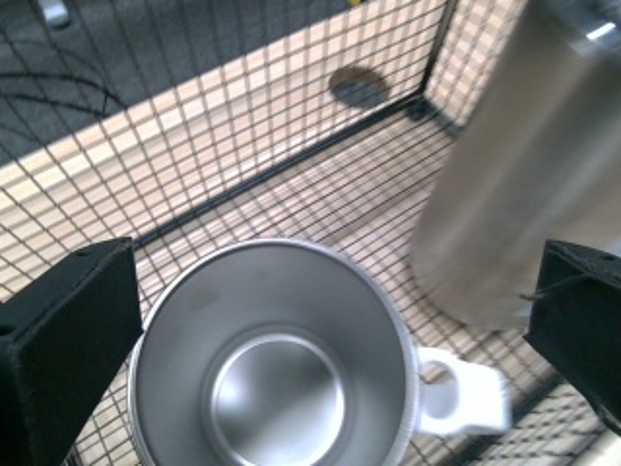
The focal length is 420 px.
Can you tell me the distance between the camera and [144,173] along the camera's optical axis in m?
0.294

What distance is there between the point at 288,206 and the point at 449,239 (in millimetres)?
115

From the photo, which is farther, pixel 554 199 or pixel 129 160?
pixel 129 160

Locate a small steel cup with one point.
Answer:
(274, 379)

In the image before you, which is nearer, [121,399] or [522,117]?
[522,117]

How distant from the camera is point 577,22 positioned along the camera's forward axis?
11.0cm

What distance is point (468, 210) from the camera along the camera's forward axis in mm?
183

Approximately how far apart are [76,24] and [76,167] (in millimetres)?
1364

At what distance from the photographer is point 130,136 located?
311 mm

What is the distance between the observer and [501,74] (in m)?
0.143

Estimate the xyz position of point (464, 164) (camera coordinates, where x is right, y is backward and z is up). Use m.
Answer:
(0.064, -0.177, 0.029)

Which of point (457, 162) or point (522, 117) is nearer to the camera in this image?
point (522, 117)

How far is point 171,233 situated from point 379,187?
0.468 ft

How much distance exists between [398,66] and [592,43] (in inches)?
10.29

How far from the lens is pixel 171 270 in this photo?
259mm

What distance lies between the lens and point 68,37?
4.309 ft

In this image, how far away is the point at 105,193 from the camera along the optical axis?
11.28 inches

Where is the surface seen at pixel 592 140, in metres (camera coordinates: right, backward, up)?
(0.080, -0.122, 0.026)
